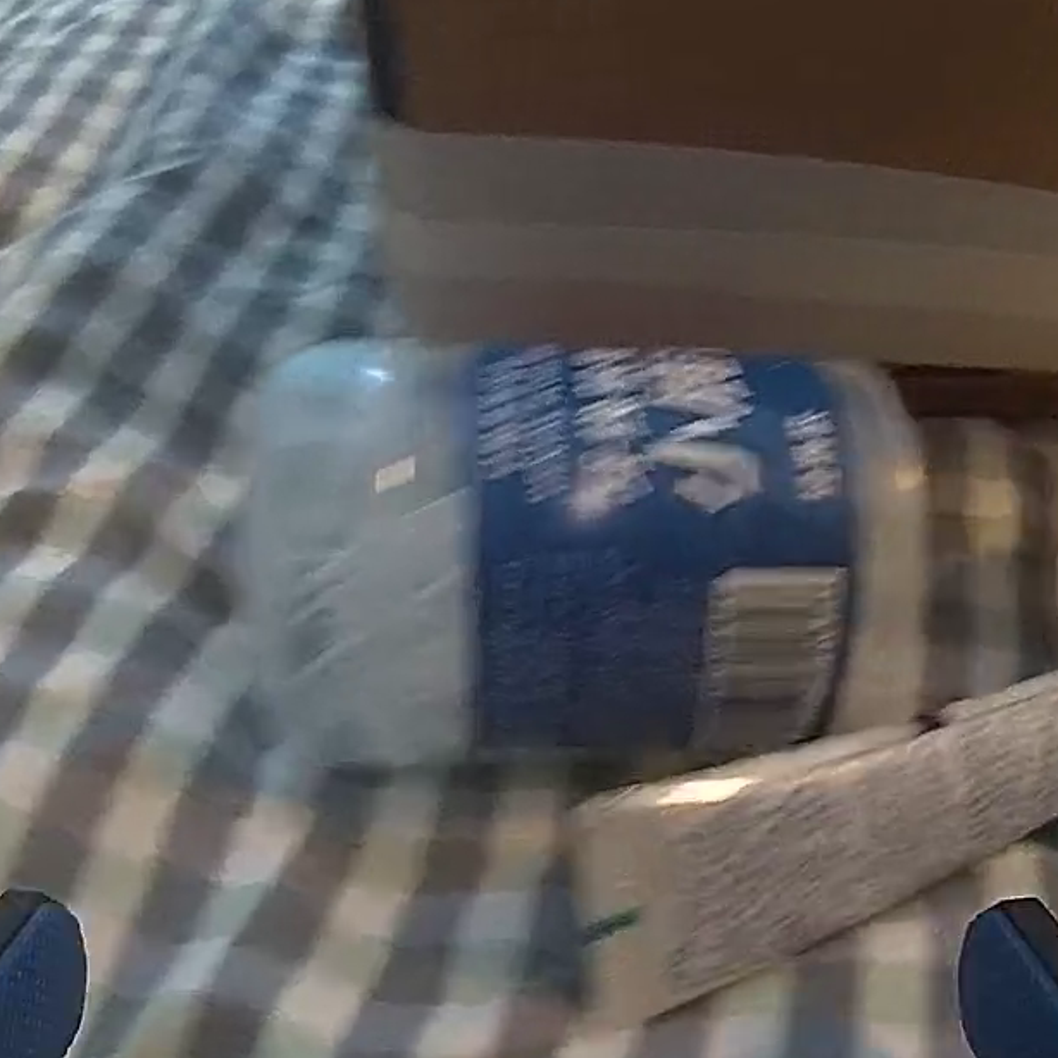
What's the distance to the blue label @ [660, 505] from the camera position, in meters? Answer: 0.13 m.
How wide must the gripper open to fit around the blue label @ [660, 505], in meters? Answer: 0.05 m.
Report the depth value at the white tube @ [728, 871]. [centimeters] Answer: 13 cm.
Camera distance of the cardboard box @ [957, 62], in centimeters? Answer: 14 cm.
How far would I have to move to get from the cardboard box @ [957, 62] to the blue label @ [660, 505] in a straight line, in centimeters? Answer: 9 cm.
